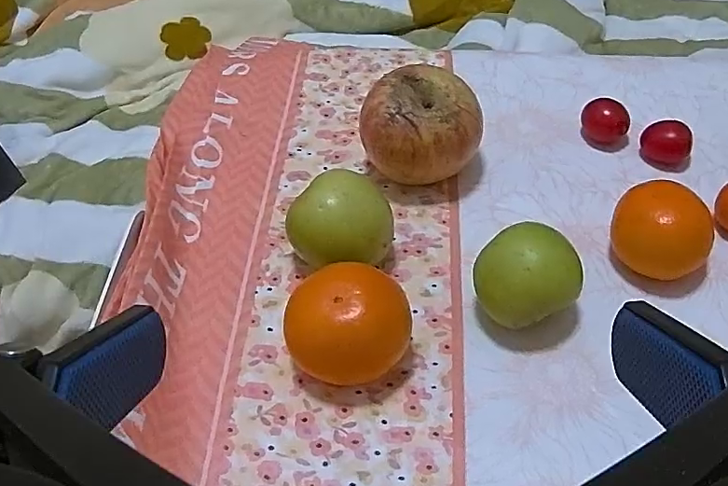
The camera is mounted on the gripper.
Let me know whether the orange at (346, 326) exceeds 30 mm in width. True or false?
True.
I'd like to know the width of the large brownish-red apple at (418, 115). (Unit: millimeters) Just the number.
71
